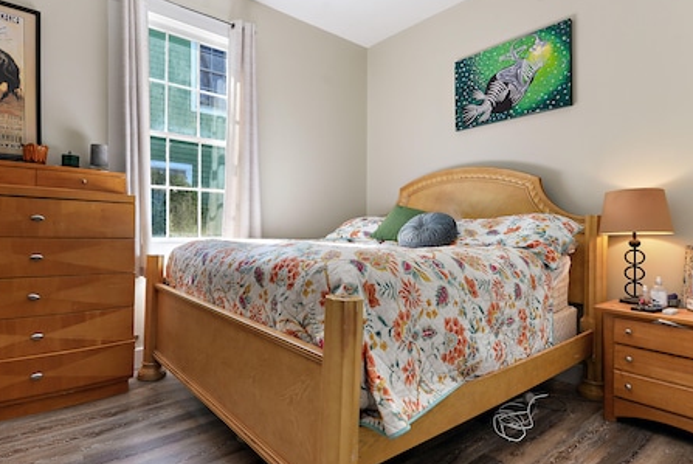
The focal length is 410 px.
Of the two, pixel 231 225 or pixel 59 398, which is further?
pixel 231 225

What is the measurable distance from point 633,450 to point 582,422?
278 millimetres

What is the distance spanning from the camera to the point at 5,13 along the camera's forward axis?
2.23 meters

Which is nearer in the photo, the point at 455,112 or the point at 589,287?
the point at 589,287

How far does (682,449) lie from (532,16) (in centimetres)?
269

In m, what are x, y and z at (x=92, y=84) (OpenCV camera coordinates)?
(-1.66, -0.95, 2.55)

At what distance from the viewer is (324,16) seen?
141 inches

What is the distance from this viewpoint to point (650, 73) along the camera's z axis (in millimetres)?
2430

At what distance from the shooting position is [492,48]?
312cm

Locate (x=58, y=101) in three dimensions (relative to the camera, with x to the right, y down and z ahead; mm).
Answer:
(-1790, -805, 2416)

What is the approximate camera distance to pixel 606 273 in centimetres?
257

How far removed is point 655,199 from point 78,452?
9.58 ft

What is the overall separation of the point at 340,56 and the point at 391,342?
337cm

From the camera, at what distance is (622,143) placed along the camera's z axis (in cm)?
254

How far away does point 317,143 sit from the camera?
377 centimetres

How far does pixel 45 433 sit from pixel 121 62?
2.22 metres

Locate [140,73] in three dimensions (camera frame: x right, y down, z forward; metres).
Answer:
(-1.39, -1.06, 2.66)

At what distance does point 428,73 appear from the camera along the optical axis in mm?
3586

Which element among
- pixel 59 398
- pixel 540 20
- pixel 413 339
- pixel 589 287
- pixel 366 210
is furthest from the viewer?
pixel 366 210

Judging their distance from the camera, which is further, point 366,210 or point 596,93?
point 366,210

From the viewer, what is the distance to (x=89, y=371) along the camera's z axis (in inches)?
81.9

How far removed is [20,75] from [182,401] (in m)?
2.10

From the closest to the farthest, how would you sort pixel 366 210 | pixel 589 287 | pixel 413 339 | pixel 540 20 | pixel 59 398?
pixel 413 339 < pixel 59 398 < pixel 589 287 < pixel 540 20 < pixel 366 210
